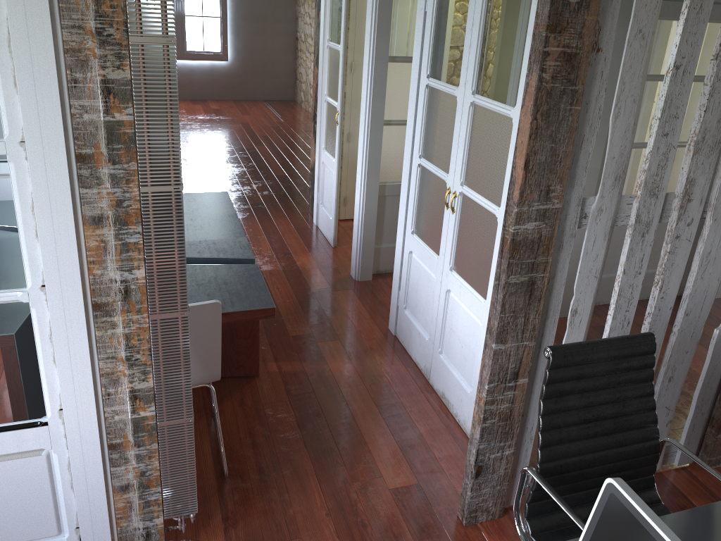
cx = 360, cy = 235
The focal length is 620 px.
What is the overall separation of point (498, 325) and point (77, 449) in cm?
146

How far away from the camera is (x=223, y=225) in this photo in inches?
147

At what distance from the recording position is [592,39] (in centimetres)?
191

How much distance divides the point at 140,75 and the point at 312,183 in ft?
13.6

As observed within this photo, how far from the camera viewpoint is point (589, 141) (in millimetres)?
2097

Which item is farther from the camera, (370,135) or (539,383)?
(370,135)

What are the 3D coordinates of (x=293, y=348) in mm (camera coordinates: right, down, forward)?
(-400, 677, 3744)

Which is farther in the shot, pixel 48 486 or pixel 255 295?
pixel 255 295

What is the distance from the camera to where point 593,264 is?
7.59ft

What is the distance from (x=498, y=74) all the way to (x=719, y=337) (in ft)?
4.89

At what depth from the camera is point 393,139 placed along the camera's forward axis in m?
4.43

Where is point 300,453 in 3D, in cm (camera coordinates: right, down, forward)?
(-28, 102, 291)

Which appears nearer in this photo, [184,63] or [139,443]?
[139,443]

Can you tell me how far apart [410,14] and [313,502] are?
3.04 m

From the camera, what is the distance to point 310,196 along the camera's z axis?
19.4 feet

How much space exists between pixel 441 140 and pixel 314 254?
6.97 feet

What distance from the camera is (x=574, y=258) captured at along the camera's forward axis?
4151 millimetres

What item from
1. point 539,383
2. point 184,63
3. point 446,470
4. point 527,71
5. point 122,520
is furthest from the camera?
point 184,63

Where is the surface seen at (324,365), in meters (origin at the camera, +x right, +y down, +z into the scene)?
(-0.21, 0.75, 3.60)

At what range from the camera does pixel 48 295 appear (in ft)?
5.82

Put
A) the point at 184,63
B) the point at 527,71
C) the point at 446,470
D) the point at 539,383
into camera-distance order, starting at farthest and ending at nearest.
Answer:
the point at 184,63 → the point at 446,470 → the point at 539,383 → the point at 527,71

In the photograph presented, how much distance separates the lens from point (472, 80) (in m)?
2.83

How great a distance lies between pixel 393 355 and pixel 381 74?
182 cm
